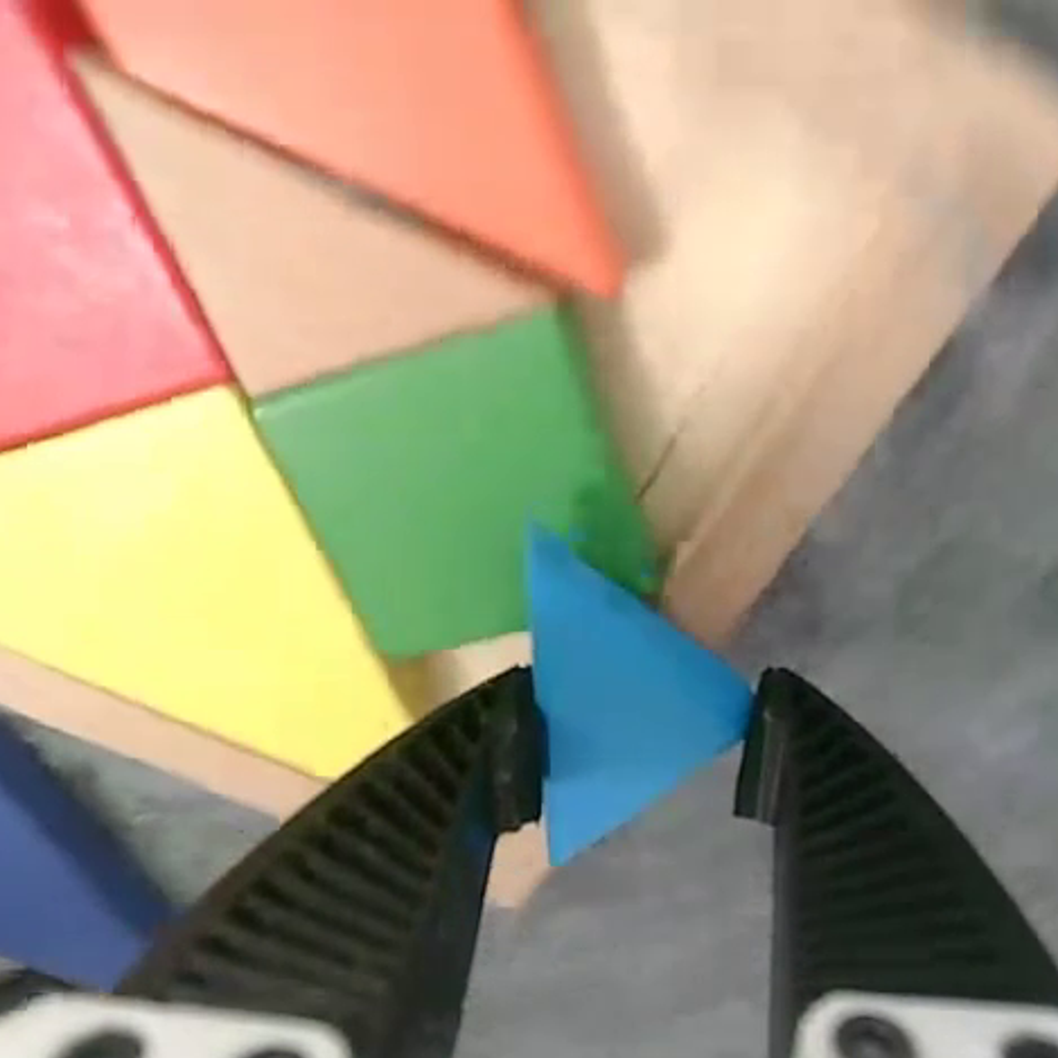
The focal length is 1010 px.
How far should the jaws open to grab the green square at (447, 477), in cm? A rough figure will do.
4 centimeters

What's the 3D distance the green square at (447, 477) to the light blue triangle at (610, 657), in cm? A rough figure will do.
About 3 centimeters.

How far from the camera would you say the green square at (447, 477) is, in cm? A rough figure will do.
Approximately 11 centimeters.

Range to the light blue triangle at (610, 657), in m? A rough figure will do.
Estimated at 0.11 meters.

